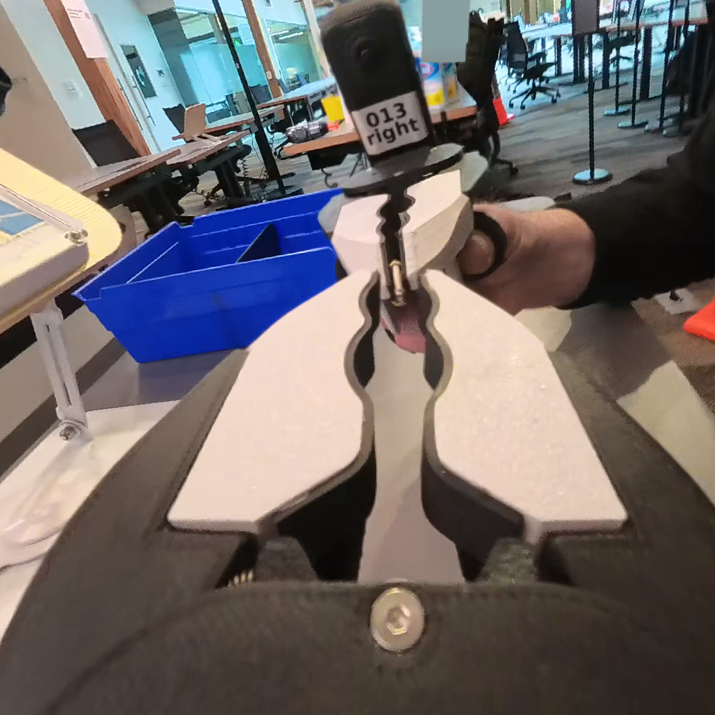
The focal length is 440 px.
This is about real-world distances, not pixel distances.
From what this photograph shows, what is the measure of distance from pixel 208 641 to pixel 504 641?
0.103ft

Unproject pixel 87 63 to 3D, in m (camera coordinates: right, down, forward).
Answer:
(-2.229, -2.506, 3.725)

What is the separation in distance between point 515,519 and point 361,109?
243 mm

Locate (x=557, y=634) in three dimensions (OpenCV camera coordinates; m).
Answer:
(0.022, 0.029, 0.049)

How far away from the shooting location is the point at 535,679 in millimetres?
47

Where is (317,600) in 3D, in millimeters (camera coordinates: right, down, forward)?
(-4, 27, 55)

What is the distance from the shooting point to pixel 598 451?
71mm

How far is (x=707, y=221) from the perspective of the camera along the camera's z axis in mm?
308

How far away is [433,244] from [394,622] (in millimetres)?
131

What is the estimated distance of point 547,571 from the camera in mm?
62

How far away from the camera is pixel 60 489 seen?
0.382m

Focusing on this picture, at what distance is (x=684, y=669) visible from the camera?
46 mm

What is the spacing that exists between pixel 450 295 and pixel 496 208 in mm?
164

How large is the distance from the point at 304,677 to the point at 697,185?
409 mm

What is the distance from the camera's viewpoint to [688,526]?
0.060 m

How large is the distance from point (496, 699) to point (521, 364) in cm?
5.6

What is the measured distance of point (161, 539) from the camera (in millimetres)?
67

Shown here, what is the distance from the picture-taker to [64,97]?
16.464 feet
